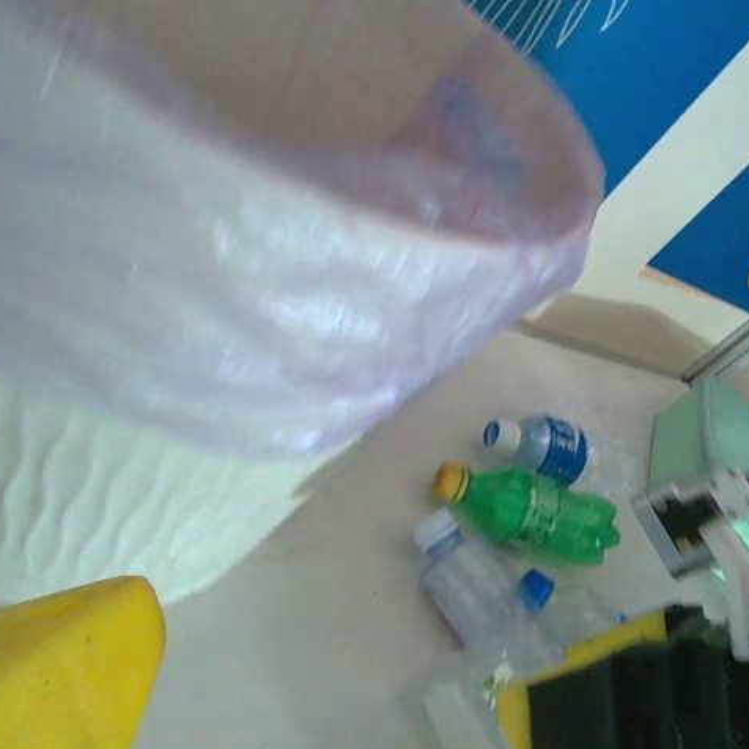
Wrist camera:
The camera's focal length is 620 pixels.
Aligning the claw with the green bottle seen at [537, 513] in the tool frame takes 6 cm right and 24 cm down.
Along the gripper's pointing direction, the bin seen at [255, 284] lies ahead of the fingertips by 7 cm.
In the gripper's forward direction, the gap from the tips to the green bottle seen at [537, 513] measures 32 cm.
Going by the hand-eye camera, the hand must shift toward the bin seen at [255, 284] up.
